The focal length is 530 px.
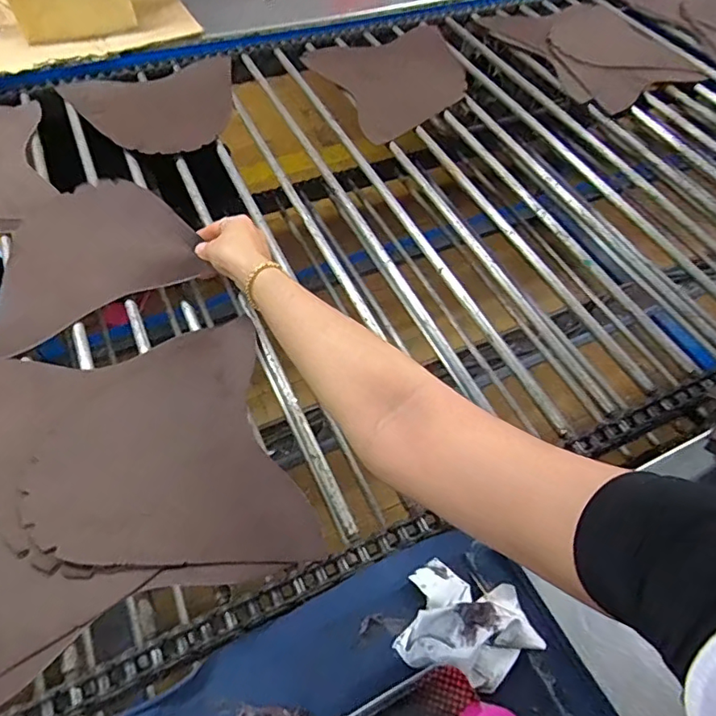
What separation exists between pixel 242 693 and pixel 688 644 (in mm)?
280

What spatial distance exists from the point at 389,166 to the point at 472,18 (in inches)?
18.45

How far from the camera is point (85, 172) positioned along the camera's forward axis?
70.9 cm

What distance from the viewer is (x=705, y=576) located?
8.80 inches

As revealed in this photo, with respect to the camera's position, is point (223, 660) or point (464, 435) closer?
point (464, 435)

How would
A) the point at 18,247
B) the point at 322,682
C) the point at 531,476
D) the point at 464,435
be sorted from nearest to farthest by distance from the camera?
the point at 531,476, the point at 464,435, the point at 322,682, the point at 18,247

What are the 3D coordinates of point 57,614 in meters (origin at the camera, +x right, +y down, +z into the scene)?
(-0.229, 0.195, 0.406)

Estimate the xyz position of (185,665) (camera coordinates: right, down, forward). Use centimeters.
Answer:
(-12.7, 22.6, 39.2)

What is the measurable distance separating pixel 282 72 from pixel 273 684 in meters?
0.870

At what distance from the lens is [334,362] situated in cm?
39.5

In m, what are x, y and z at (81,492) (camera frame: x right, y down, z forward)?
(-0.236, 0.114, 0.454)

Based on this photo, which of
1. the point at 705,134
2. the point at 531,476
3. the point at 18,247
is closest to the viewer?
the point at 531,476

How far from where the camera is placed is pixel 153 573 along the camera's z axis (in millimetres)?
422

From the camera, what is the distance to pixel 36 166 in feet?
2.284

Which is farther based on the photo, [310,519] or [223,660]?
[310,519]

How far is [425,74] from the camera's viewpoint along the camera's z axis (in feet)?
2.824

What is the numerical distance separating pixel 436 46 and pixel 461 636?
3.022 feet

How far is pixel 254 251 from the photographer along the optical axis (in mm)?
511

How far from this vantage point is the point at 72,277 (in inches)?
23.27

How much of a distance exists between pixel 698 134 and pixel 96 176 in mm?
882

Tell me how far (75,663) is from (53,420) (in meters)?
0.205

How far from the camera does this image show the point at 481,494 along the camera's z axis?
12.15 inches

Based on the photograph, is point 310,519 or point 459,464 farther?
point 310,519
